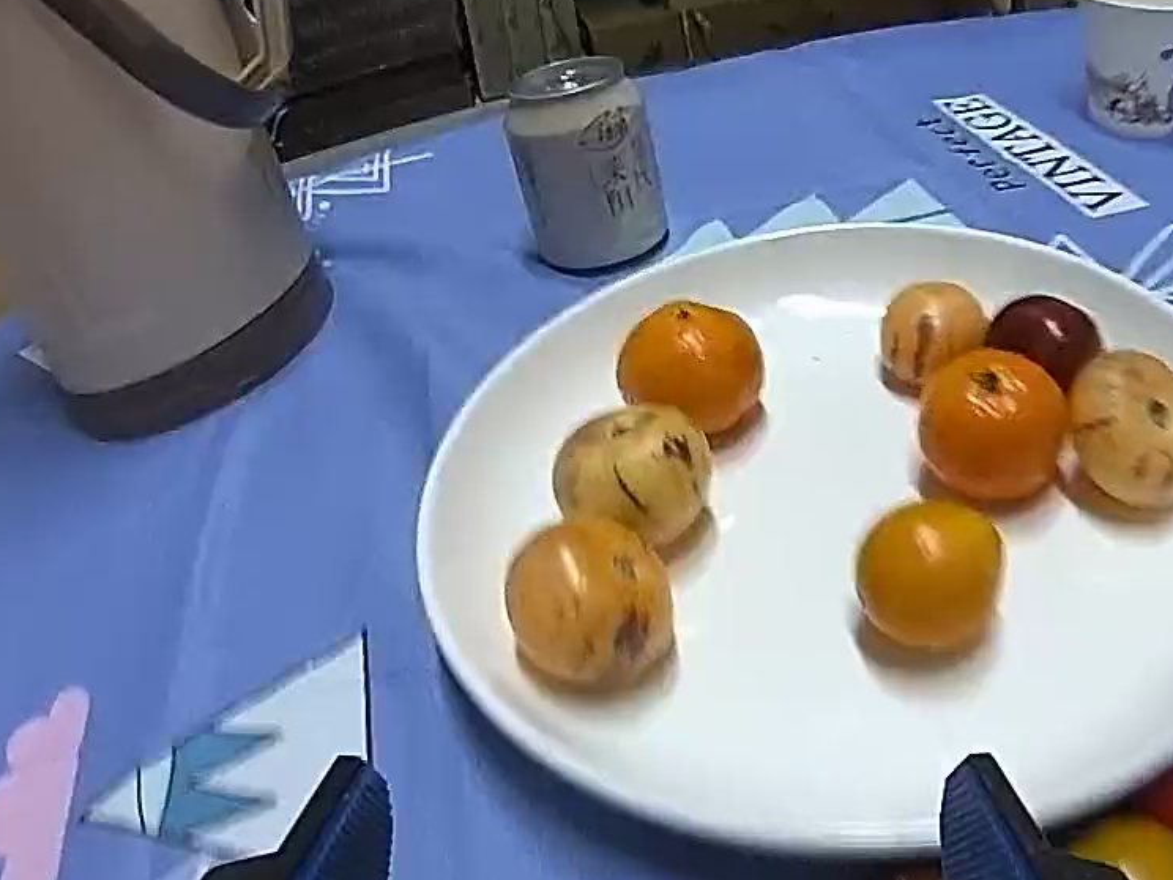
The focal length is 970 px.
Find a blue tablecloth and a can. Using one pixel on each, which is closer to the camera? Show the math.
Blue tablecloth: at (114, 552), depth: about 35.6 cm
Can: at (587, 166), depth: about 40.8 cm
Comparison: 35.6 < 40.8
Answer: blue tablecloth
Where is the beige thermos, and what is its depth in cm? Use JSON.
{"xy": [82, 79], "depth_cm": 31.4}
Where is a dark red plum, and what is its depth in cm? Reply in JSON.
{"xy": [1047, 339], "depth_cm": 28.5}
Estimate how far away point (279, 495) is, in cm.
36.2
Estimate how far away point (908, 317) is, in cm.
31.5
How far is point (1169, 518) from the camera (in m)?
0.264
